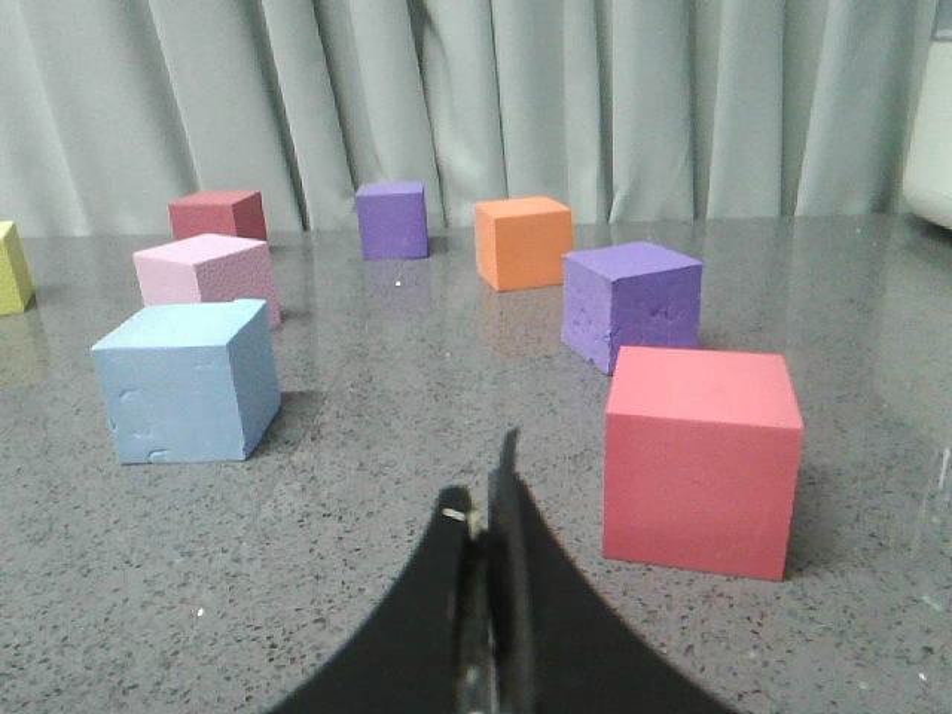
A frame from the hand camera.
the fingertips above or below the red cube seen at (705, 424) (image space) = below
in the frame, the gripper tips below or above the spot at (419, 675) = above
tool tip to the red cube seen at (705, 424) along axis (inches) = 5
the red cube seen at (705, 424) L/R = right
